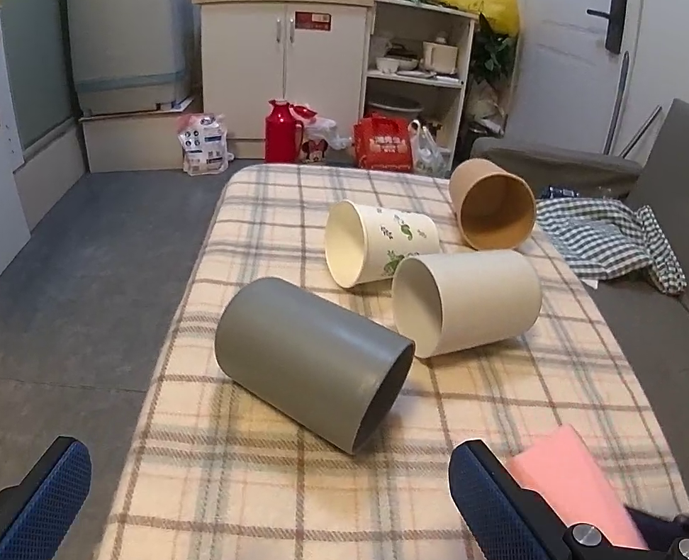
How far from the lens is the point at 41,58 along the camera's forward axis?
125.7cm

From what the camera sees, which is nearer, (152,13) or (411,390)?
(411,390)

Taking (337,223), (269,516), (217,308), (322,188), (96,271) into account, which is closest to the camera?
(269,516)

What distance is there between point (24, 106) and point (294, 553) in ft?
5.647

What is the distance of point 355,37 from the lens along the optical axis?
5.476ft

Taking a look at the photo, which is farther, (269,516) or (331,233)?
(331,233)

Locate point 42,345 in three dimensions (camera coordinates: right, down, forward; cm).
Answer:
(-74.8, 15.4, 88.9)

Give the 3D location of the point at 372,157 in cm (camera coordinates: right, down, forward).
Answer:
(12.9, -51.6, 180.0)

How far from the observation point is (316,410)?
21.6 centimetres

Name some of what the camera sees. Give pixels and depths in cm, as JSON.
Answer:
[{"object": "checked cloth", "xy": [612, 244], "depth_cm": 87.2}, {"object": "cream cup", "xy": [470, 301], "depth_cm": 28.4}, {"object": "white cabinet", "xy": [286, 67], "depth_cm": 171.4}, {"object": "washing machine", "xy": [130, 32], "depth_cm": 143.2}, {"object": "grey cup", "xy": [310, 376], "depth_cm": 21.6}, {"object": "brown paper cup", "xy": [491, 205], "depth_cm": 50.1}]

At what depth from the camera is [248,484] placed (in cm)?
21.4

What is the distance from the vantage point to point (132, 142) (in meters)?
1.721

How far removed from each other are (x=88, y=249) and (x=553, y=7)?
85.00 inches

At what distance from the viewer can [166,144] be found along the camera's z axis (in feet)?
5.739

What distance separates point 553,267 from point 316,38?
1.606 meters

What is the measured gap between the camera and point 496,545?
8.0cm

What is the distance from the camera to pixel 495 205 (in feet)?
1.634

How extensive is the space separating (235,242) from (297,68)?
1.586 meters
